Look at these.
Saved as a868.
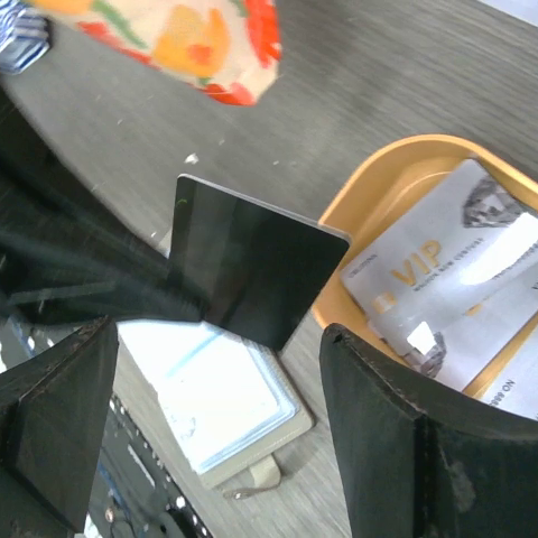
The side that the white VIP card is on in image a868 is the right.
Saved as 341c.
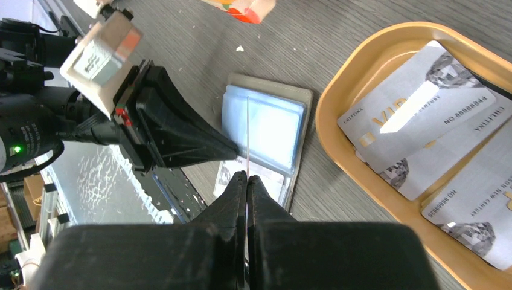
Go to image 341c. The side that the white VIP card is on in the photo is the right.
